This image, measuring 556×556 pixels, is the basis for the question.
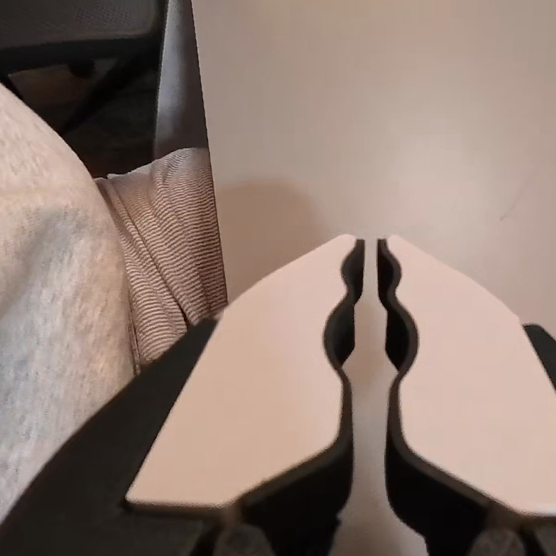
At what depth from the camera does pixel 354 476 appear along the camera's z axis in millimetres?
176

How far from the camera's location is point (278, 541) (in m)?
0.07

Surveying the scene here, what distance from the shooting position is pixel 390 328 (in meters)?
0.10

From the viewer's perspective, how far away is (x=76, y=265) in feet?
0.78

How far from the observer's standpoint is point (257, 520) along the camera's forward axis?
0.07 metres

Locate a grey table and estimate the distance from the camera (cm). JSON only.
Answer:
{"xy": [553, 59], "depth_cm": 28.6}

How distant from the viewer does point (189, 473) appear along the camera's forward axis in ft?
0.24

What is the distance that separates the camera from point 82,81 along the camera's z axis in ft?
5.16

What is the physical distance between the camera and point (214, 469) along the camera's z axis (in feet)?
0.24
